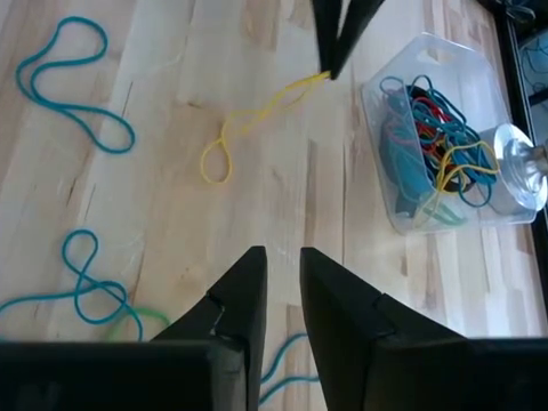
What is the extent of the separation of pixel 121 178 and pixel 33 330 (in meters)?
0.106

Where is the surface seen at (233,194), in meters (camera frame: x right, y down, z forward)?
(-0.033, -0.009, 0.296)

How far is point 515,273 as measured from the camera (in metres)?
0.499

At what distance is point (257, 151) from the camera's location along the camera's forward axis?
32.0 centimetres

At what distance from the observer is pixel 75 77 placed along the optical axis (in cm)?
25.1

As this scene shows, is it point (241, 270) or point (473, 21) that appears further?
point (473, 21)

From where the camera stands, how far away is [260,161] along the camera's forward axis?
0.319 meters

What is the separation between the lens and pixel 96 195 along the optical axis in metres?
0.238

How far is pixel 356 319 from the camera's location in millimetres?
68

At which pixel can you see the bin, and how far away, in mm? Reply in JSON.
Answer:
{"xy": [441, 136], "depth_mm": 404}

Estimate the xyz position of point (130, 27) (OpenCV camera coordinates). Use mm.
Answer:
(-113, -139, 284)

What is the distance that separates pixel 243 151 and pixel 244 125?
0.083ft

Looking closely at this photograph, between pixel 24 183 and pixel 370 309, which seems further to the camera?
pixel 24 183

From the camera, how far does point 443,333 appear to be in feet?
0.210

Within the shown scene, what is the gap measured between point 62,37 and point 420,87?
1.314 feet

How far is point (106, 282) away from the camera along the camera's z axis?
22.8 cm

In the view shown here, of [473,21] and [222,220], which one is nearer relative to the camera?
[222,220]

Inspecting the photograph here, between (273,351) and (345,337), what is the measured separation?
0.223 meters
